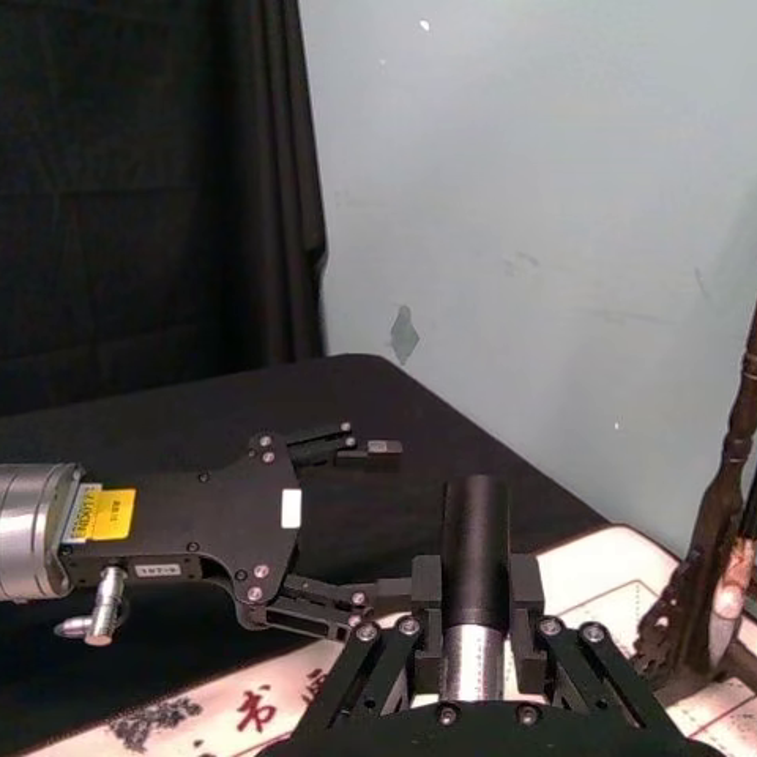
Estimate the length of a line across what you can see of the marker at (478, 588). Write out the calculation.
True size ~ 1.7 cm
Edges: (443, 587), (509, 589)
Size in pixels = sqrt((509 - 443)**2 + (589 - 587)**2) = 66 px
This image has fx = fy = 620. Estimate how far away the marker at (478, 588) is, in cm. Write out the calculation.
Distance from the camera = focal length * true size / size in pixels = 620 * 1.7 / 66 = 16.0 cm
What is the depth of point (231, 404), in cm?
66.9
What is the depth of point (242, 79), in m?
0.785
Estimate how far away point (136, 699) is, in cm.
33.6
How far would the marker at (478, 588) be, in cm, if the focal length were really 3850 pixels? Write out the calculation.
Distance from the camera = focal length * true size / size in pixels = 3850 * 1.7 / 66 = 99.2 cm
